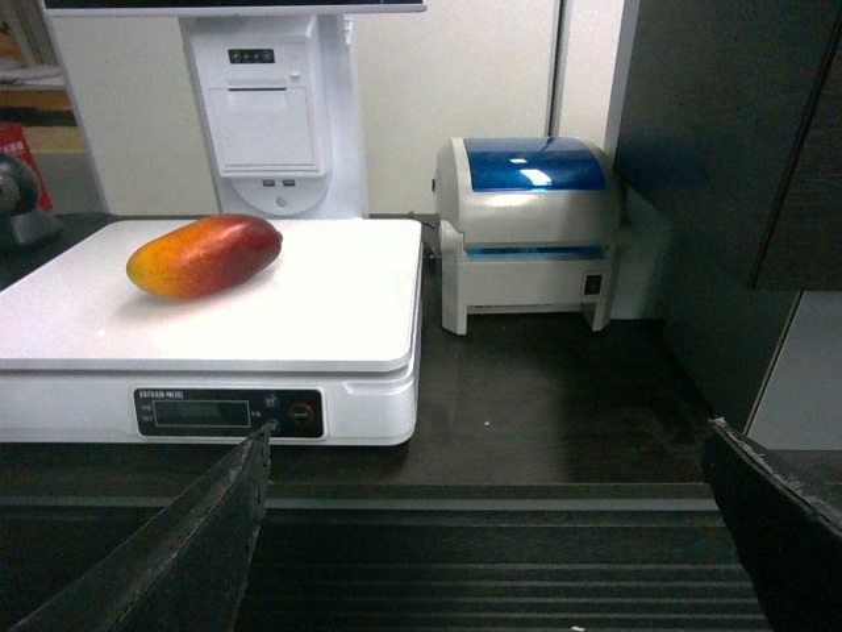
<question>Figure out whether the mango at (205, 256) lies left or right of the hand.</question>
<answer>Left.</answer>
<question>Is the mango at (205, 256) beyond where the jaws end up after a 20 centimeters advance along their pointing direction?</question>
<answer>Yes.</answer>
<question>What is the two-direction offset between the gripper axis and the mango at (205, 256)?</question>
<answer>Left 18.4 centimeters, then down 8.4 centimeters.</answer>
